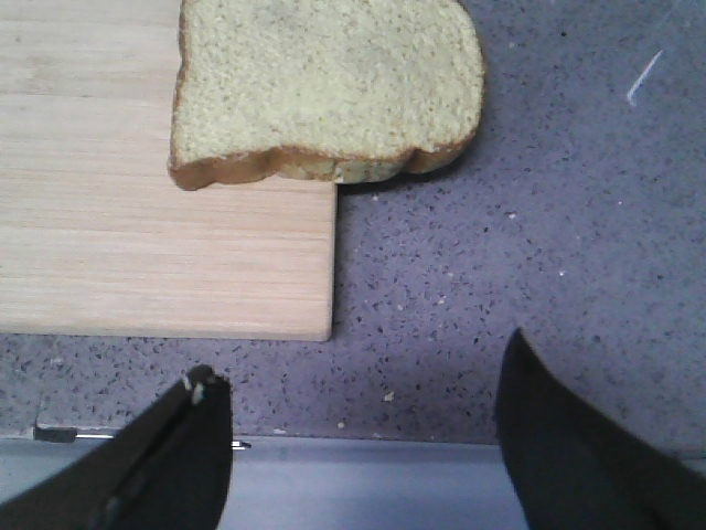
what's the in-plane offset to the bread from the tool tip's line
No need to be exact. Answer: 0.01 meters left and 0.05 meters up, then it's aligned.
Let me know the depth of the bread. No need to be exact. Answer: That's 0.24 meters.
